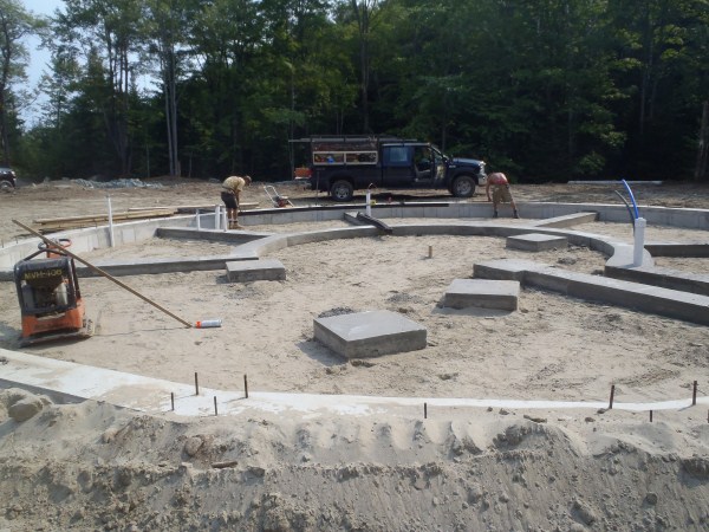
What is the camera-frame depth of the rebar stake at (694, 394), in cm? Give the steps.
Edge pixels: (695, 380), (693, 405)
True size across the view: about 15.6 cm
Size in pixels = sqrt((695 - 693)^2 + (405 - 380)^2) = 25 px
Focal length: about 610 px
Distance = focal length * true size / size in pixels = 610 * 15.6 / 25 = 380.6 cm
